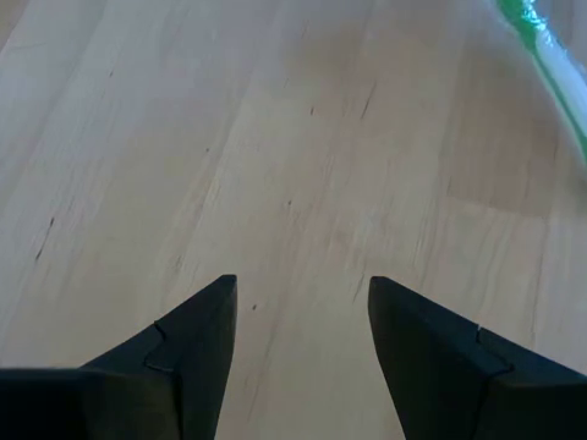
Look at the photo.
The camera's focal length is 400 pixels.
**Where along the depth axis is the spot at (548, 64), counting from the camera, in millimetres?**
188 millimetres.

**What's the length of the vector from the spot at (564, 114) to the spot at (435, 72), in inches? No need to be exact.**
2 inches.

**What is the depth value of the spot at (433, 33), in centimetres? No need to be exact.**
20 centimetres.

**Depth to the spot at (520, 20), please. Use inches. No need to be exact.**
7 inches.

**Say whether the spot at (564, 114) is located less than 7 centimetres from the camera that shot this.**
No.

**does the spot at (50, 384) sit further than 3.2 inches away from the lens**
No.

